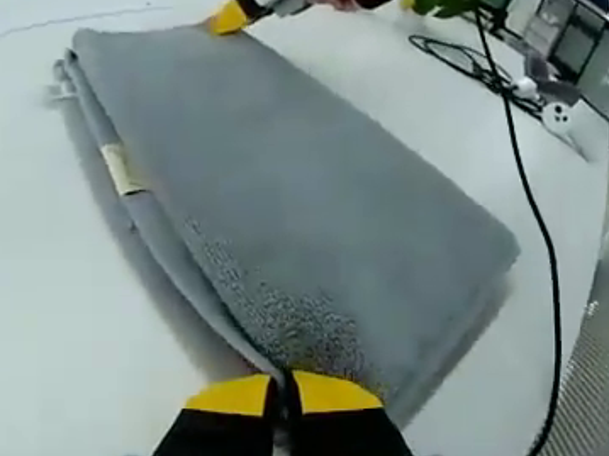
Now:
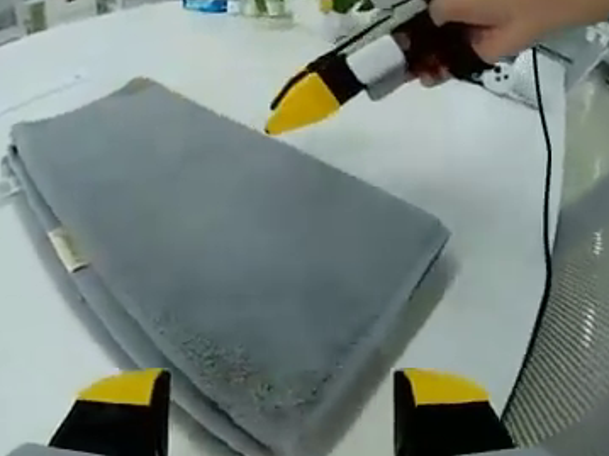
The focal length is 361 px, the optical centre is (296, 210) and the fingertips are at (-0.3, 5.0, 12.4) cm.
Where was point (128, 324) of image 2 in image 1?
[185, 263]
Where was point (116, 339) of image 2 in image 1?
[169, 276]
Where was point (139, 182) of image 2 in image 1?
[215, 117]
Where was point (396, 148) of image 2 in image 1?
[457, 156]
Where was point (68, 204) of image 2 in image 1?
[132, 122]
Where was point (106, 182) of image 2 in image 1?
[177, 108]
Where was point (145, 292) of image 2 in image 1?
[213, 231]
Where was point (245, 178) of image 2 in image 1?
[321, 140]
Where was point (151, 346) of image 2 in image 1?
[213, 298]
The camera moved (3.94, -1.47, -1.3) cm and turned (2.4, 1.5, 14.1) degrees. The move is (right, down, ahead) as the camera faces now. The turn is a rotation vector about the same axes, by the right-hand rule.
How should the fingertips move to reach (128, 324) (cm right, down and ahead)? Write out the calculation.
Match in image 1: (185, 263)
Lens distortion: too large to triangulate
Estimated depth ≈ 15.5 cm
Right of the camera ≈ -8.2 cm
Down from the camera ≈ 5.5 cm
From the fingertips = (right, down, depth) - fingertips = (-8.2, 5.5, 15.5) - (-0.3, 5.0, 12.4) = (-7.9, 0.5, 3.1) cm
If I closed now, would that point be between the fingertips? no
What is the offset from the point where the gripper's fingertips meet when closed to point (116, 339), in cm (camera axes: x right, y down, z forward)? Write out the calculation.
Match in image 1: (169, 276)
Lens distortion: too large to triangulate
Estimated depth ≈ 15.0 cm
Right of the camera ≈ -8.7 cm
Down from the camera ≈ 6.2 cm
From the fingertips = (right, down, depth) - fingertips = (-8.7, 6.2, 15.0) - (-0.3, 5.0, 12.4) = (-8.4, 1.2, 2.6) cm
If I closed now, would that point be between the fingertips? no
